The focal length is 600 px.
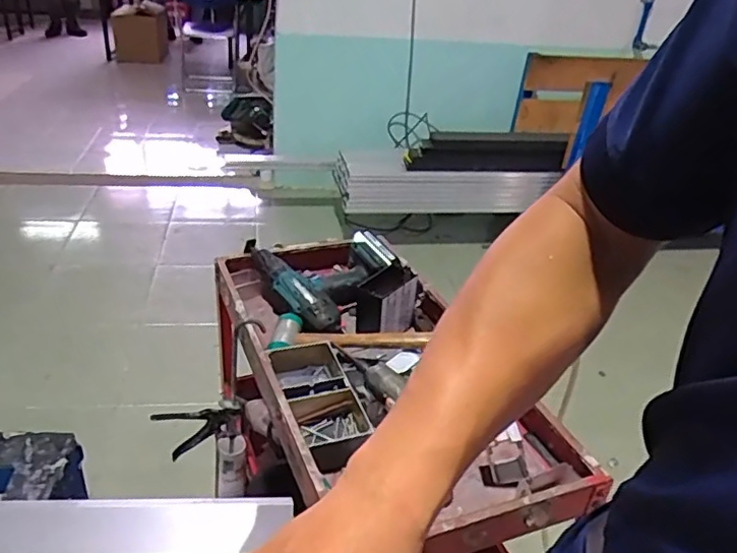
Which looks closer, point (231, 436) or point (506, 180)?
point (231, 436)

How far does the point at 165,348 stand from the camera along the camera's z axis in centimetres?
189.0

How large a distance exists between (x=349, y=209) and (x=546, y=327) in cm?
208.9

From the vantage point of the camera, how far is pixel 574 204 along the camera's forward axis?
1.239 ft

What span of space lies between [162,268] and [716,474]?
2.20 metres

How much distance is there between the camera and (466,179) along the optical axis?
245.6 centimetres

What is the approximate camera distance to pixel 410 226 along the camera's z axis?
271.3 cm

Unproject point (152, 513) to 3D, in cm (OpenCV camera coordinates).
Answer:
(-18.4, 20.3, 49.9)

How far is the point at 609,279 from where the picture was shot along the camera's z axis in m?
0.40

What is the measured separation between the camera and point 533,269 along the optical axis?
367 mm

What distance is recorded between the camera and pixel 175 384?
1.79m

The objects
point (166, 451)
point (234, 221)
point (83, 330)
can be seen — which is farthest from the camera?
point (234, 221)

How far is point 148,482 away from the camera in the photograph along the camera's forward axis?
1.52m

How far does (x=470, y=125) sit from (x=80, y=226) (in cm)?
177.4

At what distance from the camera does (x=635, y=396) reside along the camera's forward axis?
2.543 feet

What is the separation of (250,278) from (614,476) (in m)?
0.67

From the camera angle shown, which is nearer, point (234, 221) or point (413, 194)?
point (413, 194)

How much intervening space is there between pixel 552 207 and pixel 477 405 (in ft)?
0.46

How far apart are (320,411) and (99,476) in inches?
36.08

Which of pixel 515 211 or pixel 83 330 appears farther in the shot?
pixel 515 211

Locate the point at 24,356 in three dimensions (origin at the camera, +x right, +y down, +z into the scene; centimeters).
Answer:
(-101.6, 23.6, 169.7)

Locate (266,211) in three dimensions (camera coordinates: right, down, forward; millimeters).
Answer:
(-482, -306, 2796)

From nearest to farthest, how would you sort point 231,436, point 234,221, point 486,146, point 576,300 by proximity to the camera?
1. point 576,300
2. point 231,436
3. point 486,146
4. point 234,221
